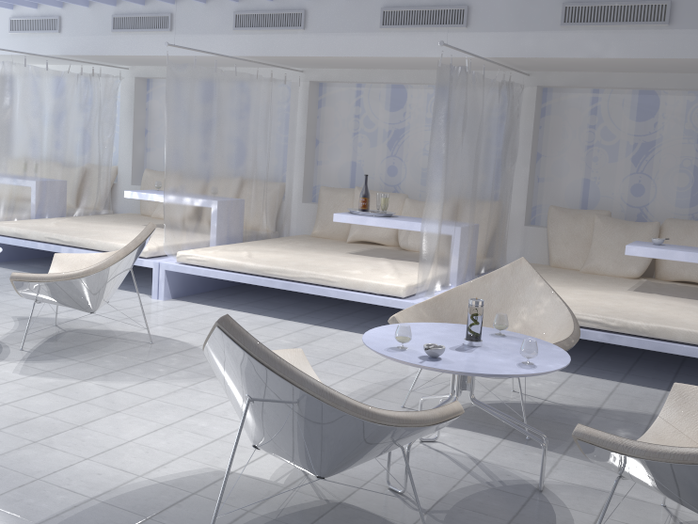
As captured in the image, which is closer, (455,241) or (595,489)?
(595,489)

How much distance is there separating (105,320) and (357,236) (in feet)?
8.83

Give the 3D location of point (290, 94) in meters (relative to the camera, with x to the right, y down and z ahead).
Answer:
(-0.56, -1.59, 7.88)

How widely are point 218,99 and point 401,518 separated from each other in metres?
4.66

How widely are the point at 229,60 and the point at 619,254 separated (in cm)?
384

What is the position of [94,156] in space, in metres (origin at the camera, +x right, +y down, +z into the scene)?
(-2.68, -1.11, 8.67)

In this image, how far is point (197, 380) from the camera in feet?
14.6

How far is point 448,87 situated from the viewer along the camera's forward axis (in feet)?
17.6

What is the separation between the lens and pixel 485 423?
4.11 m

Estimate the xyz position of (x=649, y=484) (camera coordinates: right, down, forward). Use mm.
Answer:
(939, 697, 2671)

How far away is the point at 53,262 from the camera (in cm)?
540

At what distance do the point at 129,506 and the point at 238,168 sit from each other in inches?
184

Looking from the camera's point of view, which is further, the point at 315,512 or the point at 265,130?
the point at 265,130

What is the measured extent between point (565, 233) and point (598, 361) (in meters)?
1.66

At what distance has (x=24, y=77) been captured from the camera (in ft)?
25.5

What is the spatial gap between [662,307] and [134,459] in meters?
3.49

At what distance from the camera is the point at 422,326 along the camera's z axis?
3686mm

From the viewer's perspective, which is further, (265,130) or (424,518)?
(265,130)

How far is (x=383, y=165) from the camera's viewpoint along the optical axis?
7940 millimetres

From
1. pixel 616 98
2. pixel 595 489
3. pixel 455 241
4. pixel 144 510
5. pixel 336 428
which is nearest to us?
pixel 336 428

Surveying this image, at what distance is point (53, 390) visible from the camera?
411 centimetres

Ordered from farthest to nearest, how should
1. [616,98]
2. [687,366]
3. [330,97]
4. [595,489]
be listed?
[330,97] → [616,98] → [687,366] → [595,489]

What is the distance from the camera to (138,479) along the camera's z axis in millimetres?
3157
